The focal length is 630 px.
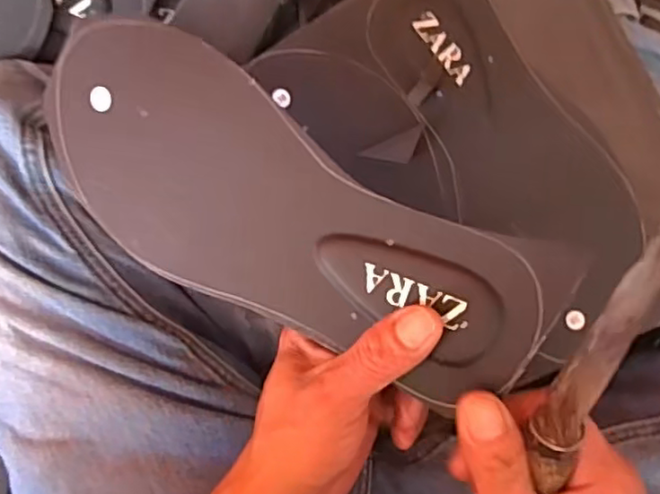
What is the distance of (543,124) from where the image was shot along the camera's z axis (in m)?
0.37

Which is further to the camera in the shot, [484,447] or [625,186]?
[625,186]

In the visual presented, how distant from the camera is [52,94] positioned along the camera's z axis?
0.31 metres

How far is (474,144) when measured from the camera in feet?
1.24

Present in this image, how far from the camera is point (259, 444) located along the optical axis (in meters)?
0.28

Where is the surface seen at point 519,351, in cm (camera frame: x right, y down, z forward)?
(7.5, 4.2, 25.3)

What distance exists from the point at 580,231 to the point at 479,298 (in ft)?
0.50

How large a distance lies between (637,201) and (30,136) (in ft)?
1.11

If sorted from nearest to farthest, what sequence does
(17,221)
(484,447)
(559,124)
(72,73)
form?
(484,447)
(72,73)
(17,221)
(559,124)

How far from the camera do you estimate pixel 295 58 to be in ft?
1.26

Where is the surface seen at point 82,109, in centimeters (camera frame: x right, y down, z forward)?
(-11.9, -6.6, 30.2)

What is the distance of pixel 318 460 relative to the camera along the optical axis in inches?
10.38

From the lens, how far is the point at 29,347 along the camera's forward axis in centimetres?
35.4

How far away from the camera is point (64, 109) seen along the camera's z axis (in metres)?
0.30

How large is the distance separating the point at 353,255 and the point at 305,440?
79 mm

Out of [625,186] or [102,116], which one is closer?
[102,116]

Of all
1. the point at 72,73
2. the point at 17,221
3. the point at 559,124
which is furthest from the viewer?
the point at 559,124

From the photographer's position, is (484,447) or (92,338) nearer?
(484,447)

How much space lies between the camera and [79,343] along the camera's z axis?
35.6cm

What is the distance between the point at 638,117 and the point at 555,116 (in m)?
0.05

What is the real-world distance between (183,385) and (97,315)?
0.06 meters

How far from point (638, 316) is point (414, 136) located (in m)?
0.21

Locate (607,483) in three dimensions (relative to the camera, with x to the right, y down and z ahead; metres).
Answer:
(0.107, 0.091, 0.246)
